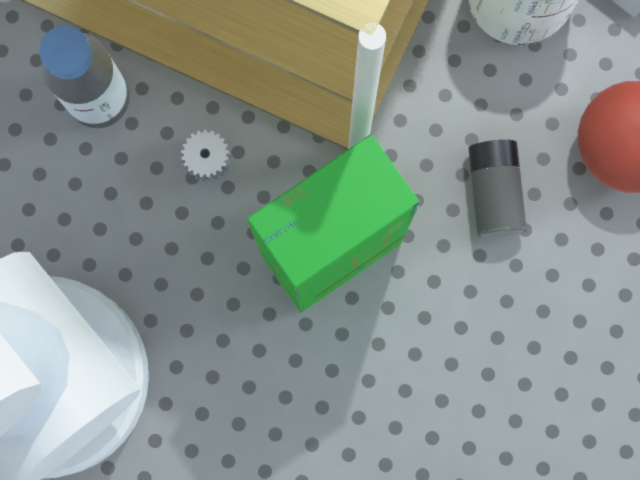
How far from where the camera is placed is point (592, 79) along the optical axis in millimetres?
913

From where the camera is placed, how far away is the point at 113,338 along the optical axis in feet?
2.808

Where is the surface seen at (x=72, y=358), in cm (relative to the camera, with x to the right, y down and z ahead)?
(-14.2, 6.8, 75.8)

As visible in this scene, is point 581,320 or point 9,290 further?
point 581,320

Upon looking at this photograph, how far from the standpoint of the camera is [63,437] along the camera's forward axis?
0.739 metres

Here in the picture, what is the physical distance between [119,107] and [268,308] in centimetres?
16.9

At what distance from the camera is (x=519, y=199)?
87.5 centimetres

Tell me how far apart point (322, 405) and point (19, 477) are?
223 millimetres

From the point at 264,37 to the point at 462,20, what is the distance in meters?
0.205

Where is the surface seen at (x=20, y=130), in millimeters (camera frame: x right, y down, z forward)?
(-207, -76, 910)

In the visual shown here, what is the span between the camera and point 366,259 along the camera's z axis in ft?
2.734

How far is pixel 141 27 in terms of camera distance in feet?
2.992

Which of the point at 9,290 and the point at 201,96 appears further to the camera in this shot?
the point at 201,96

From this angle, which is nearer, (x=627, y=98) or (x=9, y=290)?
(x=9, y=290)

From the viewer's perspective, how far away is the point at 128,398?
0.787 meters

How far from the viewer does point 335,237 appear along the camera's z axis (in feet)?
2.350

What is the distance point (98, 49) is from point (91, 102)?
0.038m
